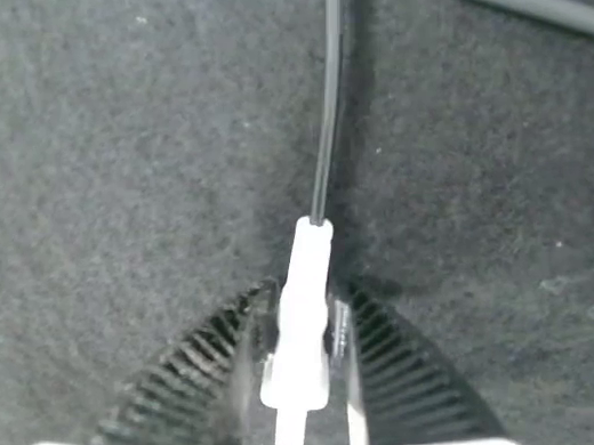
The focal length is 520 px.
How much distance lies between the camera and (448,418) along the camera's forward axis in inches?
3.38

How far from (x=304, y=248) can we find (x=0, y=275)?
0.077m

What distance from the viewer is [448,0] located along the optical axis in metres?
0.093

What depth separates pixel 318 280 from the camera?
113mm

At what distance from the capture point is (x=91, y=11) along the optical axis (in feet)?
0.338

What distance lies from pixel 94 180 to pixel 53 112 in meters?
0.016

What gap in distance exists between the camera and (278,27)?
99 mm

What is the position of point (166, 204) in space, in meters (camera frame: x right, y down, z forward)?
(-0.029, -0.004, 0.118)

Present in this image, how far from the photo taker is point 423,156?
105 mm

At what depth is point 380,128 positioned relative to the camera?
4.10 inches

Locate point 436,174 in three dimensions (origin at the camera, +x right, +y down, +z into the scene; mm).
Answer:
(29, -10, 106)

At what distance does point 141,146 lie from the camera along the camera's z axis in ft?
0.370

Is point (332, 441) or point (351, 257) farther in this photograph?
point (332, 441)

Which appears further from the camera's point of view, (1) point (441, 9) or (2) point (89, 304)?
(2) point (89, 304)

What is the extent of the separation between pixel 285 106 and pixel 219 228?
0.105ft

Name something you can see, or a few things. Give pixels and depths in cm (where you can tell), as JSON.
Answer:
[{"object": "plug", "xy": [310, 252], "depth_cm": 11.3}, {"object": "thin black cord", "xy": [327, 98]}]

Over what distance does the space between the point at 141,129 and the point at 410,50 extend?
5.7 centimetres

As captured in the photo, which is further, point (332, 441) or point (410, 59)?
point (332, 441)
